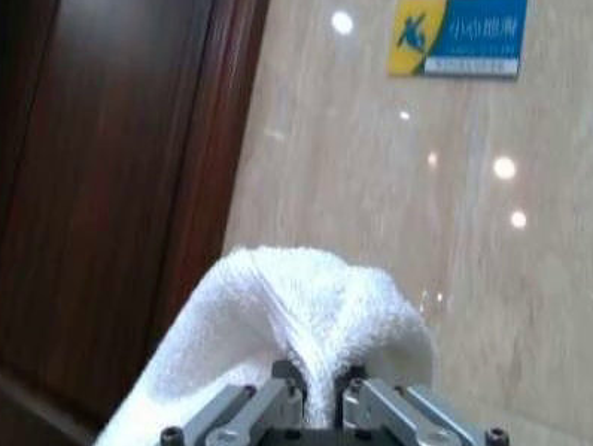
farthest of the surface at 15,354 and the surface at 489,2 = surface at 15,354
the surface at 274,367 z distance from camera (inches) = 7.6
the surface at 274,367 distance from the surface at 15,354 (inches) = 33.1
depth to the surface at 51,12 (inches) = 38.6
